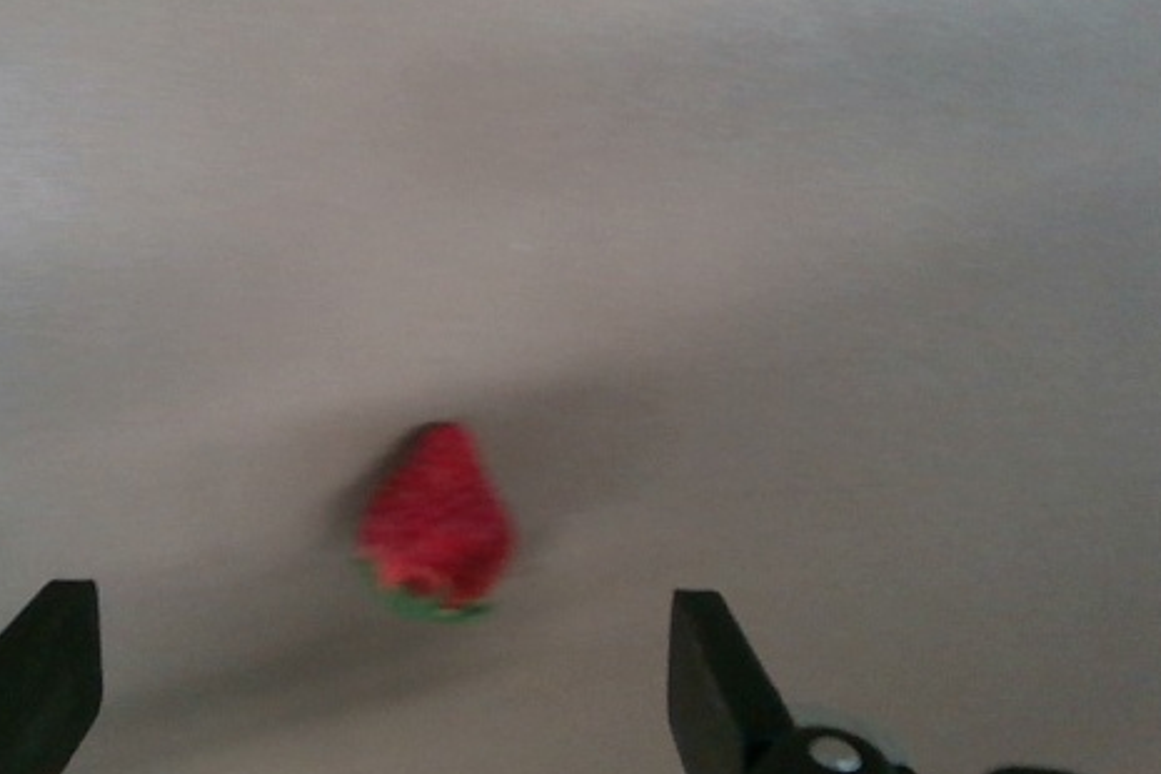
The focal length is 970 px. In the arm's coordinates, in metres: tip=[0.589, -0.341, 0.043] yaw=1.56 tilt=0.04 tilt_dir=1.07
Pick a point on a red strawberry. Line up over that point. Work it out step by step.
Red strawberry: at (435, 540)
Where the gripper would land: (389, 581)
Error right in the image ~ 0.009 m
Error up in the image ~ 0.008 m
Image right, in the arm's axes = (cos(yaw), sin(yaw)) = (cos(1.56), sin(1.56)) = (0.011, 1.000)
Image up, in the arm's axes = (-sin(yaw), cos(yaw)) = (-1.000, 0.011)
Move = error right * image right + error up * image up = 0.009 * (0.011, 1.000) + 0.008 * (-1.000, 0.011) = (-0.008, 0.009) m
Target = tip + move = (0.589, -0.341) + (-0.008, 0.009) = (0.581, -0.332) m
Length of the move = sqrt((-0.008)**2 + 0.009**2) = 0.012 m
Already lined up (within 0.02 m)? 0.012 < 0.02, so yes
